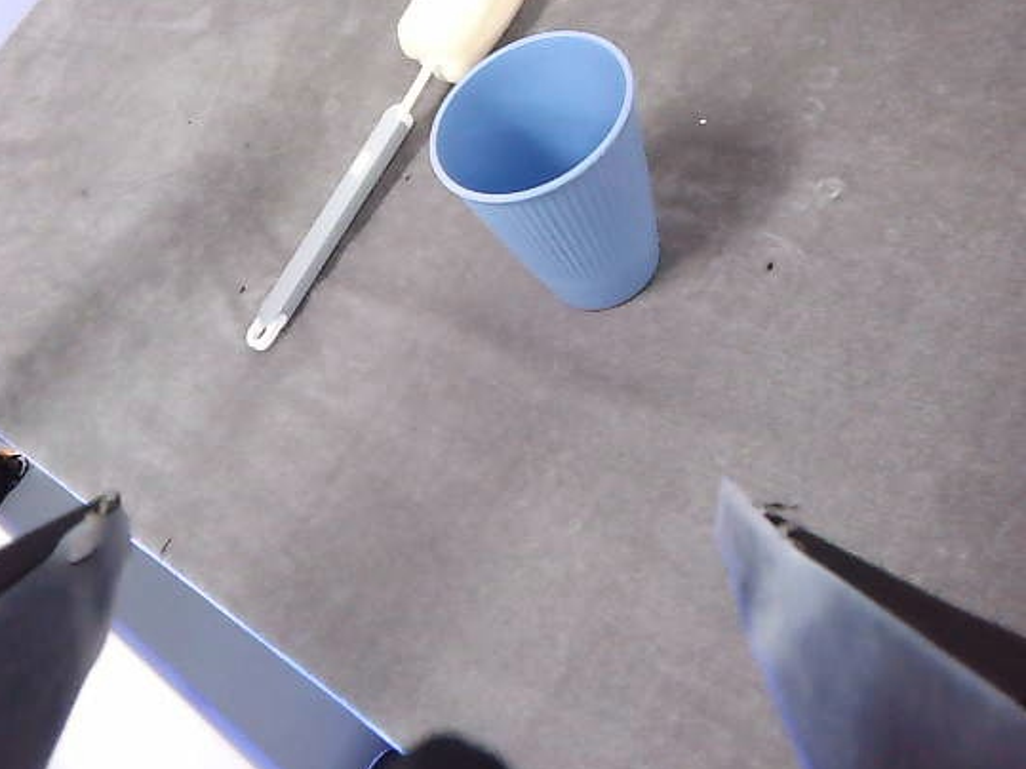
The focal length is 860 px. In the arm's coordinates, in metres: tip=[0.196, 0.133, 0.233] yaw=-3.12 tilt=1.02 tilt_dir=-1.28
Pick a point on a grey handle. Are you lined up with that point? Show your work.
Grey handle: pixel (299, 273)
Spot straight below the gripper: (673, 755)
Error right in the image ≈ -0.170 m
Error up in the image ≈ 0.260 m
Image right, in the arm's axes = (cos(yaw), sin(yaw)) = (cos(-3.12), sin(-3.12)) = (-1.000, -0.022)
Image up, in the arm's axes = (-sin(yaw), cos(yaw)) = (0.022, -1.000)
Move = error right * image right + error up * image up = -0.170 * (-1.000, -0.022) + 0.260 * (0.022, -1.000) = (0.176, -0.256) m
Goal = tip + move = (0.196, 0.133) + (0.176, -0.256) = (0.372, -0.123) m
Distance to move = sqrt(0.176^2 + (-0.256)^2) = 0.311 m
Lined up (within 0.02 m)? 0.311 >= 0.02, so no
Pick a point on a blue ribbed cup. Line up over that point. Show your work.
Blue ribbed cup: pixel (537, 145)
Spot straight below the gripper: (673, 755)
Error right in the image ≈ -0.013 m
Error up in the image ≈ 0.241 m
Image right, in the arm's axes = (cos(yaw), sin(yaw)) = (cos(-3.12), sin(-3.12)) = (-1.000, -0.022)
Image up, in the arm's axes = (-sin(yaw), cos(yaw)) = (0.022, -1.000)
Move = error right * image right + error up * image up = -0.013 * (-1.000, -0.022) + 0.241 * (0.022, -1.000) = (0.018, -0.241) m
Goal = tip + move = (0.196, 0.133) + (0.018, -0.241) = (0.214, -0.108) m
Distance to move = sqrt(0.018^2 + (-0.241)^2) = 0.242 m
Lined up already (within 0.02 m)? 0.242 >= 0.02, so no
